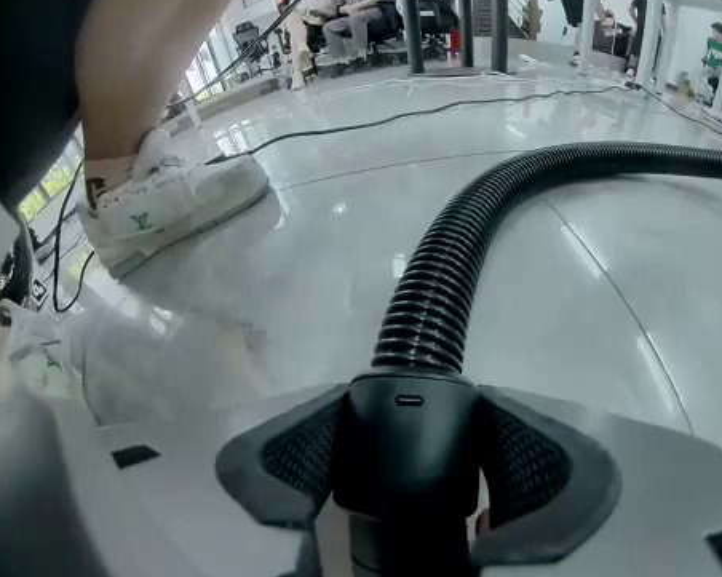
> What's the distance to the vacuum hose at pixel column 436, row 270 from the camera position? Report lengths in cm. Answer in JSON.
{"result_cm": 9.6}
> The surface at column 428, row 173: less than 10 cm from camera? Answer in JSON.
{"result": false}
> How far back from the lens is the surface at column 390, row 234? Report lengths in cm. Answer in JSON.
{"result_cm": 18.2}
